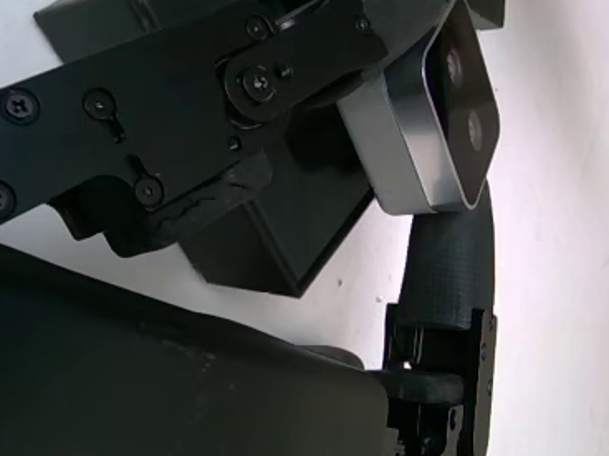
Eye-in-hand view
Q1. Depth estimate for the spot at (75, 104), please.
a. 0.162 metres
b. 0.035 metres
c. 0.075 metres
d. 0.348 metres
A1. c

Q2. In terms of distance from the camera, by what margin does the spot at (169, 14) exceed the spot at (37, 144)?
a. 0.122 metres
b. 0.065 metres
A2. b

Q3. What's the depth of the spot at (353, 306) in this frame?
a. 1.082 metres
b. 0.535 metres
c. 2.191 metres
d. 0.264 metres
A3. d

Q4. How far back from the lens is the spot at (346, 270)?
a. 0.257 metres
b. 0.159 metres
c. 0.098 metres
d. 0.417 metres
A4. a

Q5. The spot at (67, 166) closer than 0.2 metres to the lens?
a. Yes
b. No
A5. a

